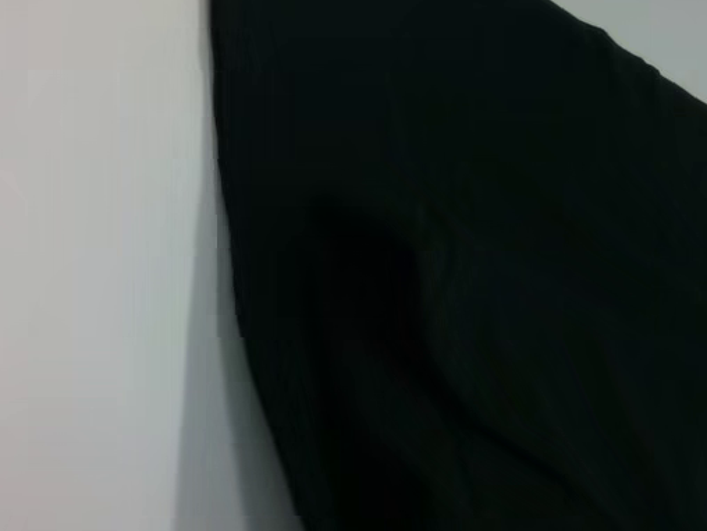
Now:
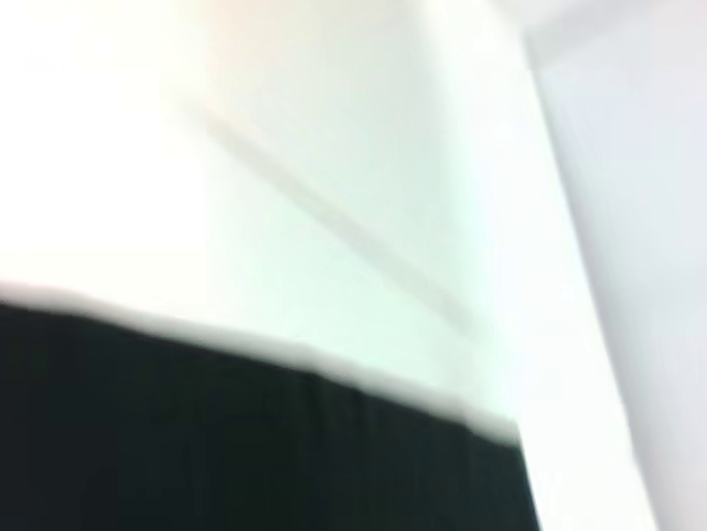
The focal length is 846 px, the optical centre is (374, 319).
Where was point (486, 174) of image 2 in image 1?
out of view
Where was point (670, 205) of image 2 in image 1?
out of view
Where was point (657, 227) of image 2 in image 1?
out of view
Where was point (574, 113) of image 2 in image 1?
out of view
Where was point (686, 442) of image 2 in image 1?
out of view
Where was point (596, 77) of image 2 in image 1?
out of view
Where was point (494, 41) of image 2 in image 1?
out of view
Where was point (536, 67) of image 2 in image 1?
out of view
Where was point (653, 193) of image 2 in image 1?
out of view
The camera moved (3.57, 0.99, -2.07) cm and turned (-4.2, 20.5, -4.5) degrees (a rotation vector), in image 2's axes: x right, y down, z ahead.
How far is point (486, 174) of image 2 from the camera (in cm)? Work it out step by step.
Match in image 1: out of view, so can't triangulate
Estimated depth ≈ 77.3 cm
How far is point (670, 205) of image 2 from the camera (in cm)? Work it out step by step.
Match in image 1: out of view, so can't triangulate
Estimated depth ≈ 99.0 cm
